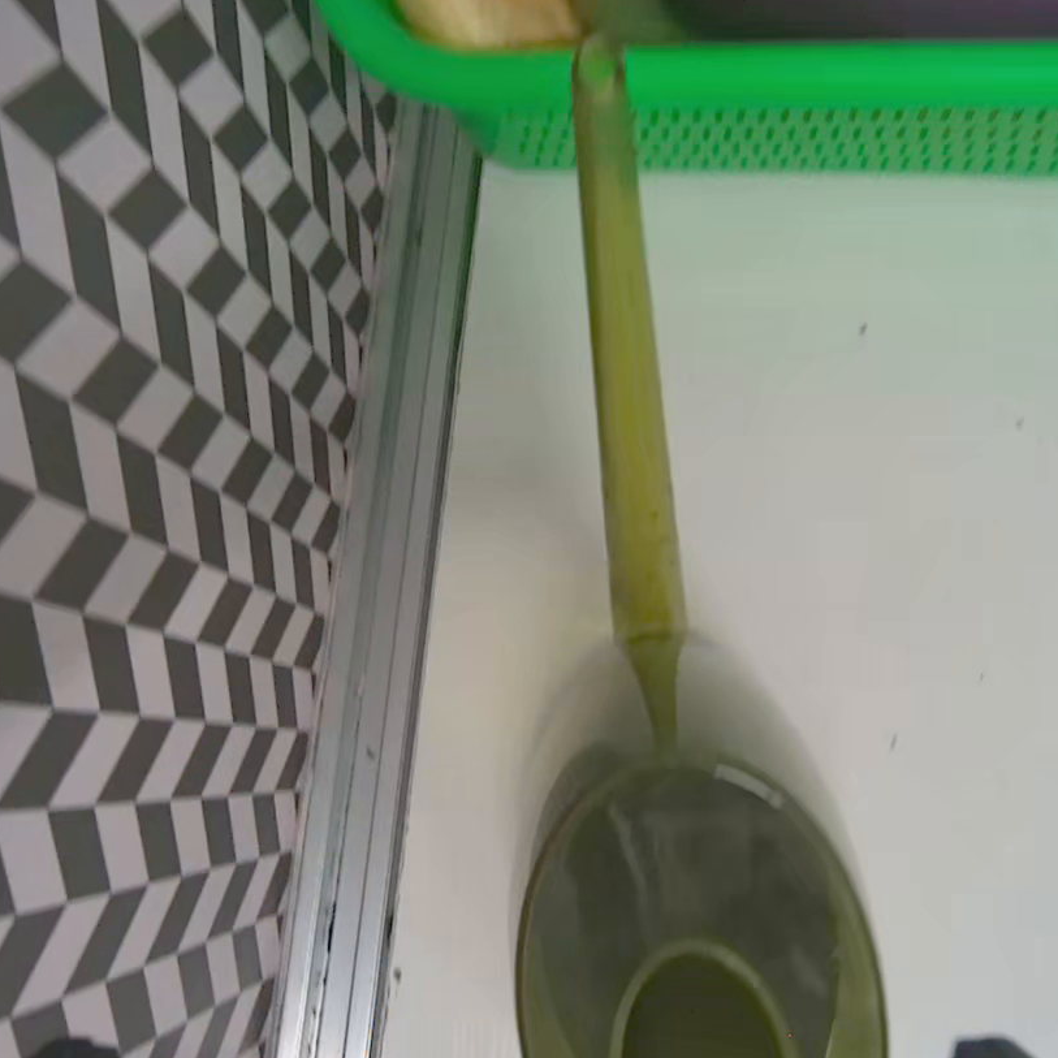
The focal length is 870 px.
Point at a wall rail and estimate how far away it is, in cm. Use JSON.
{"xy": [367, 674], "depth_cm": 36.7}
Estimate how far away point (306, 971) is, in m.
0.35
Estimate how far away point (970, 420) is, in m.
0.33
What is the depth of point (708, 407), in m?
0.35
